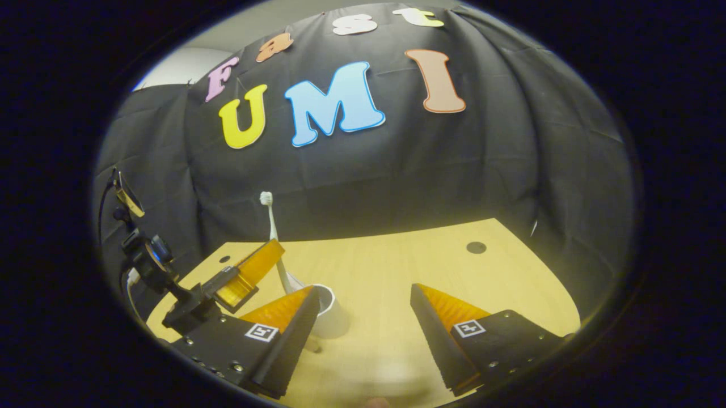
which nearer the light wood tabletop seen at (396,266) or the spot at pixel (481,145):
The light wood tabletop seen at (396,266).
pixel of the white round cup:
(329,312)
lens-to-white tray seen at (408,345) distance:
No white tray in view.
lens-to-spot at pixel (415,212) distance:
59.0 centimetres.
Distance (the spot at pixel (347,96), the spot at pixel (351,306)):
65.3 centimetres.
